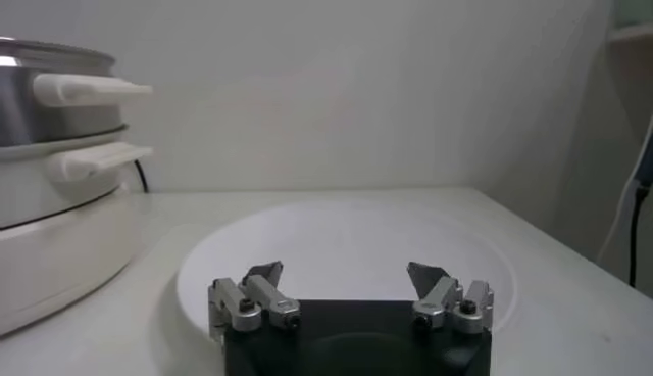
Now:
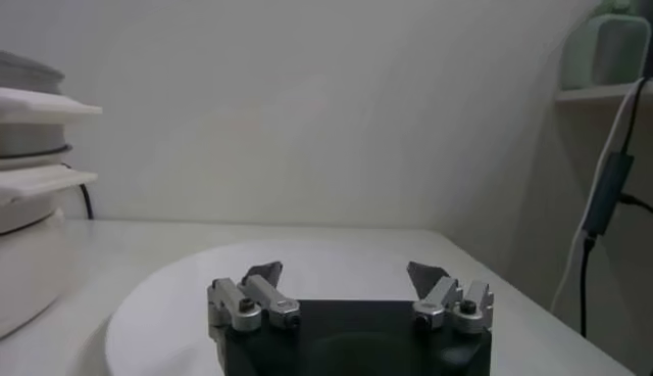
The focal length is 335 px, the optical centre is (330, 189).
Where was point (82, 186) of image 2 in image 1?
[136, 163]
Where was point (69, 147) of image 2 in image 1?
[127, 126]
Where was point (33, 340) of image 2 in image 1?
[119, 293]
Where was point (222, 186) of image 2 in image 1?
[261, 155]
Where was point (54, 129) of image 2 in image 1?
[112, 109]
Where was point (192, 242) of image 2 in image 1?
[238, 209]
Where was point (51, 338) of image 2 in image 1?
[132, 291]
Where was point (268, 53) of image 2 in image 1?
[296, 18]
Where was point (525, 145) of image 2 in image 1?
[571, 92]
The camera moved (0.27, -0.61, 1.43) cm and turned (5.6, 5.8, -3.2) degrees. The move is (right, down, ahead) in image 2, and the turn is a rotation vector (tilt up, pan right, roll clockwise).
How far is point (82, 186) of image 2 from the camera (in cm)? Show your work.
Same point in image 1: (136, 163)
Lens distortion: small
Without the rotation = (136, 163) rotated by (-5.6, -5.8, 3.2) degrees = (90, 183)
Parallax in x = 90 − 82 = 8 px, too small to triangulate
Estimated depth ≈ 56.1 cm
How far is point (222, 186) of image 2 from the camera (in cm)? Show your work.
Same point in image 1: (261, 155)
Lens distortion: small
Without the rotation = (261, 155) rotated by (-5.6, -5.8, 3.2) degrees = (226, 183)
Parallax in x = 226 − 222 = 4 px, too small to triangulate
Estimated depth ≈ 59.3 cm
